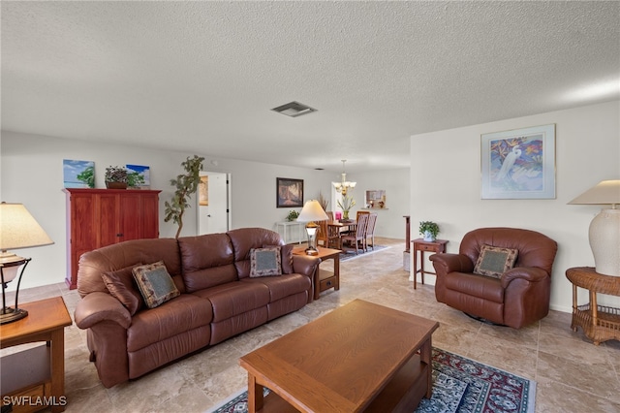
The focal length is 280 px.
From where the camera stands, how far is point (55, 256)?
14.1 ft

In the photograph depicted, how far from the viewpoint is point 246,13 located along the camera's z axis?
154 centimetres

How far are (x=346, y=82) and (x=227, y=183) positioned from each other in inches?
190

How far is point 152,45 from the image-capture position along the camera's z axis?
183cm

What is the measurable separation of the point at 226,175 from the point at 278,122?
3.42 meters

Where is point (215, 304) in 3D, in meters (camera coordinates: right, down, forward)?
(-0.82, 0.86, 2.40)

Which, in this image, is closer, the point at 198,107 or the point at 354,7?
the point at 354,7

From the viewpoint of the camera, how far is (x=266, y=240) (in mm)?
3525

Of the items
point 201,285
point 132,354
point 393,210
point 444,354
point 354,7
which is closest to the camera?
point 354,7

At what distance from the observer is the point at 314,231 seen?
393cm

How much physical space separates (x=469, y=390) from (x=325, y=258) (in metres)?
2.08

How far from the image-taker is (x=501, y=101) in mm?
2902

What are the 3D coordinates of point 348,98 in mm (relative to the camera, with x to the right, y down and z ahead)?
(388, -1094, 2789)

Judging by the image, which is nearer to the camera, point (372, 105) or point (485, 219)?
point (372, 105)

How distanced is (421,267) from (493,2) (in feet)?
11.6

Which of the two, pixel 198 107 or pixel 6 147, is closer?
pixel 198 107

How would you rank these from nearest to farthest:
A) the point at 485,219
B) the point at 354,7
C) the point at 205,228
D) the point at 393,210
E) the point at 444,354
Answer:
the point at 354,7, the point at 444,354, the point at 485,219, the point at 205,228, the point at 393,210

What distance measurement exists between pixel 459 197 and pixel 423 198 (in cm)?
51

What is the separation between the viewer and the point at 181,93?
2643mm

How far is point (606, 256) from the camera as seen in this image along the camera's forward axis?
246 cm

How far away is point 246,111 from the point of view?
3.16 metres

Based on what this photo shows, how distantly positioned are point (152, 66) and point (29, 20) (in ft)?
2.19

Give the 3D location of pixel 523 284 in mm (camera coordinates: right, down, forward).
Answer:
(2010, 734, 2592)
